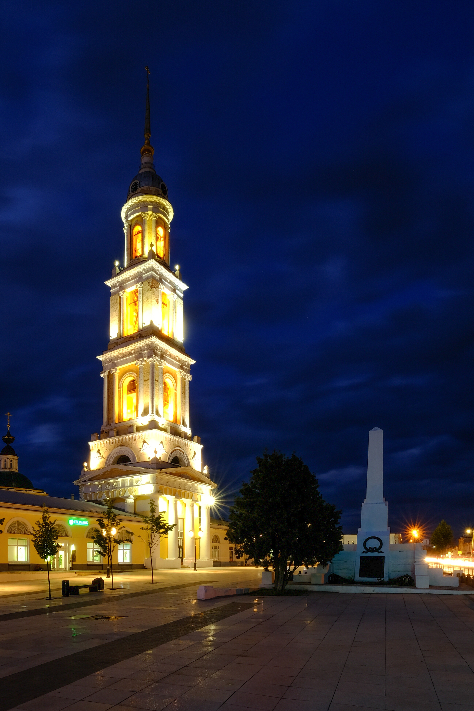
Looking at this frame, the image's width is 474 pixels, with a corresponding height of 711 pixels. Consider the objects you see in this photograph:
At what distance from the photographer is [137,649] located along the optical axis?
41.7 ft

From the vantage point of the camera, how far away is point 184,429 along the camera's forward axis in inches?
2901

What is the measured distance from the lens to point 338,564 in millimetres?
33194

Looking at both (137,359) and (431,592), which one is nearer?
(431,592)

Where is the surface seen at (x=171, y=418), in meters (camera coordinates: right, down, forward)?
(-9.02, 8.69, 74.01)

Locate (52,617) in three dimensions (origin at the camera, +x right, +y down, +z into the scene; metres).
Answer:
(-6.29, 8.94, 18.21)

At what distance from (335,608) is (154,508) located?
3189 centimetres

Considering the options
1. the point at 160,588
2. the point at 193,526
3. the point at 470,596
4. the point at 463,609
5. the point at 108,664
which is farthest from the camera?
the point at 193,526

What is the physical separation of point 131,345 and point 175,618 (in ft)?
186

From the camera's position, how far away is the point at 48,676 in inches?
406

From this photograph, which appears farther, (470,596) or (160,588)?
(160,588)

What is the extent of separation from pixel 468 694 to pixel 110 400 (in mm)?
68102

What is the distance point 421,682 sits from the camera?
9839 millimetres

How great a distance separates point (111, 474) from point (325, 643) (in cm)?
5645

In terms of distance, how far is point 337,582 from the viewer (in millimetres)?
30535

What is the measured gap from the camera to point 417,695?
29.6 feet

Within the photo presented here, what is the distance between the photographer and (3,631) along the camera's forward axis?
608 inches

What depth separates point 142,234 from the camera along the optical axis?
79.7 metres

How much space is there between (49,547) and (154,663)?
680 inches

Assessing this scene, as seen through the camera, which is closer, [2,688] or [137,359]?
[2,688]

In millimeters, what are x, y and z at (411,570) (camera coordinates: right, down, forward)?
(10255, 12663, 31602)

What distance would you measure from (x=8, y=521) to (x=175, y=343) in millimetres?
39034

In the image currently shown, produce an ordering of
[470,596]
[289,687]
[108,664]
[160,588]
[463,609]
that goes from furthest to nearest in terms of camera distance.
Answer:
[160,588]
[470,596]
[463,609]
[108,664]
[289,687]
